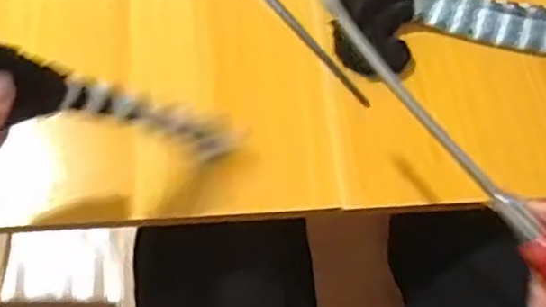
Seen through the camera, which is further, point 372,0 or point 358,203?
point 372,0

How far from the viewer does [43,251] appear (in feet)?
3.827

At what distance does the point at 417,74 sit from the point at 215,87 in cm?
14.2

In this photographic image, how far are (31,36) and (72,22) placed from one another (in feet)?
0.099

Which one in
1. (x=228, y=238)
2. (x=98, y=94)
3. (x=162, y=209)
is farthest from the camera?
(x=228, y=238)

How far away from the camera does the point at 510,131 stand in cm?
42.6

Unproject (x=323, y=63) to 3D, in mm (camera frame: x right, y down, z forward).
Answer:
(34, -62, 432)

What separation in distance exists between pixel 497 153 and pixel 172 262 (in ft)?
0.748

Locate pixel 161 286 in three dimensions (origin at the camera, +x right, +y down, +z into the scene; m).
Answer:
(-0.078, 0.093, 0.443)

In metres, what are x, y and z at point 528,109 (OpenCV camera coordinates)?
(0.171, -0.030, 0.434)

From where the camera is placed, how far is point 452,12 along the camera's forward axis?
448 millimetres

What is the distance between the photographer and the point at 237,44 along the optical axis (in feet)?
1.429

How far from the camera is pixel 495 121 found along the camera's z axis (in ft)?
1.406

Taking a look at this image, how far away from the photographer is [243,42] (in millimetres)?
436

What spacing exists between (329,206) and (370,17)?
139 mm

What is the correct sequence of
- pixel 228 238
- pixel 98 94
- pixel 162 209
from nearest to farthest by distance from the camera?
pixel 98 94
pixel 162 209
pixel 228 238

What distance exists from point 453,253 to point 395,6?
17.6 centimetres

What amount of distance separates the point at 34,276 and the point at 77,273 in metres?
0.078

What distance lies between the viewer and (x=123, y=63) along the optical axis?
425mm

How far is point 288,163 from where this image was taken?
40.3 centimetres

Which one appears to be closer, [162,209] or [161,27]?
[162,209]

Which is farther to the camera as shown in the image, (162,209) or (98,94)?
(162,209)

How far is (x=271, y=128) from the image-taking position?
0.409 metres
